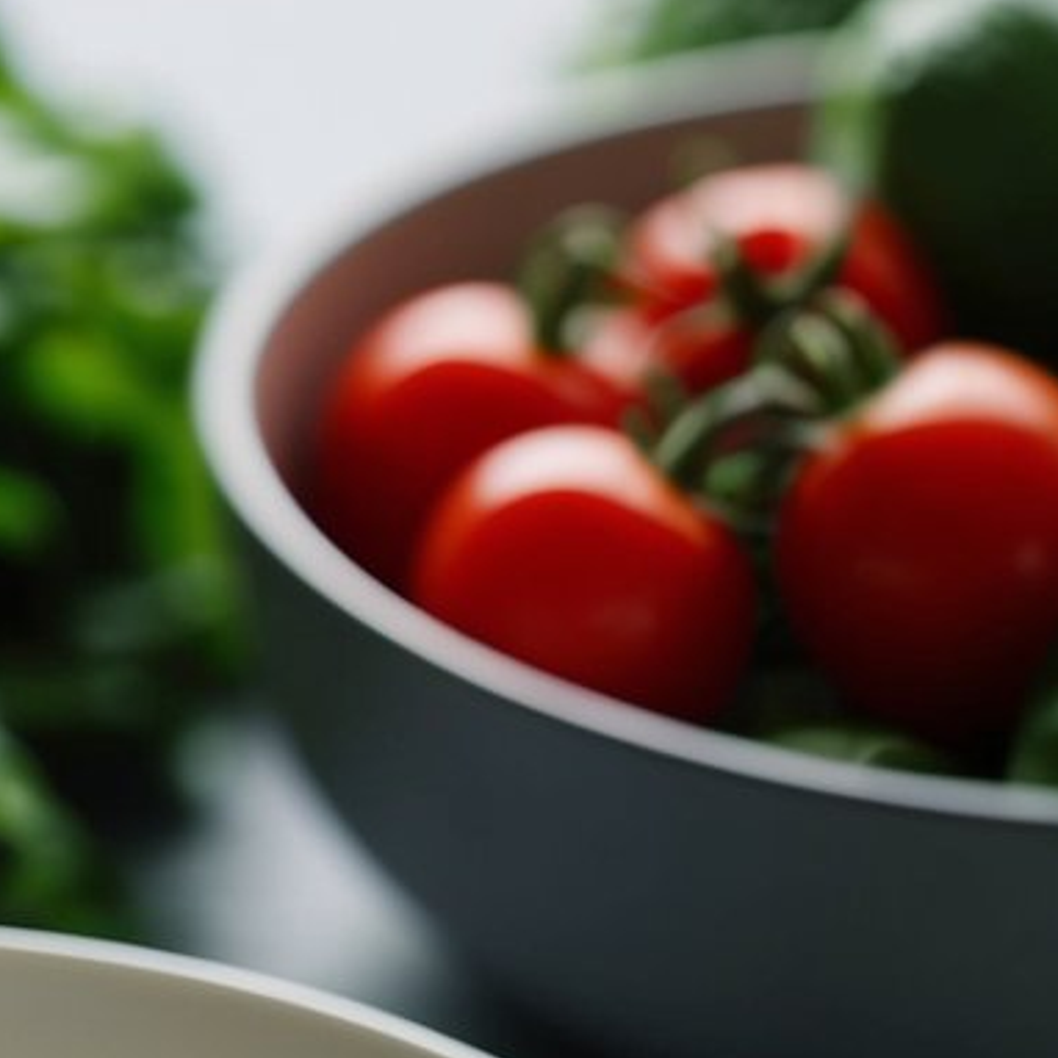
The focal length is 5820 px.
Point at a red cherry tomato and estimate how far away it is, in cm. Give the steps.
Location: (951, 541)
Edges: (873, 713), (1031, 364)
Size in the image = √((1031 - 873)² + (713 - 364)²) = 383 px
True size ≈ 4.4 cm
Distance = focal length × true size / size in the image = 5820 × 4.4 / 383 = 66.9 cm
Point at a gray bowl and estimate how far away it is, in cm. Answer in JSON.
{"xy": [685, 823], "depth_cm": 65.6}
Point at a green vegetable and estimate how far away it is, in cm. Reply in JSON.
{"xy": [1009, 134], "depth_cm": 72.4}
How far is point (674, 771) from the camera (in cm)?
65.2
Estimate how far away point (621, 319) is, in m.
0.744
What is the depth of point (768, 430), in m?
0.699
